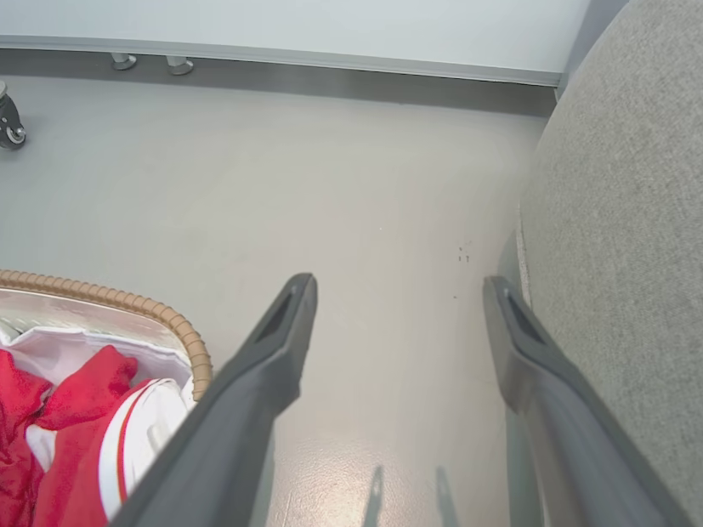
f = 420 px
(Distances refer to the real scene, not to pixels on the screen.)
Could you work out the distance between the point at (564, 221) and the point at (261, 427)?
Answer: 8.7 in
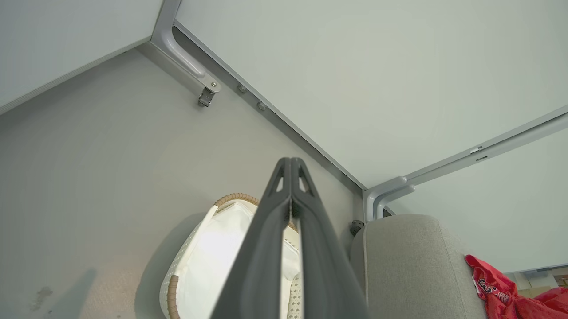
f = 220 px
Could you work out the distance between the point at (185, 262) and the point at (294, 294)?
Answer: 11.4 in
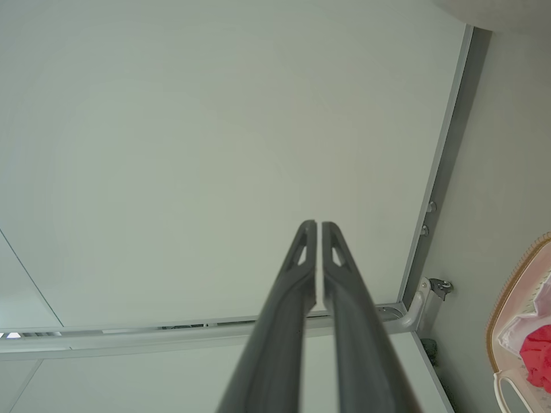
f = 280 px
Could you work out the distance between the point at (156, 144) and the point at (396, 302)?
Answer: 36.0 in
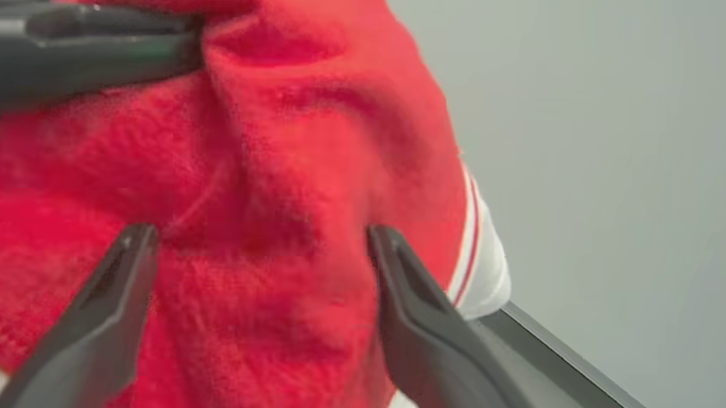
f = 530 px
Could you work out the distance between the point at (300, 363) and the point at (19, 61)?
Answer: 2.9 in
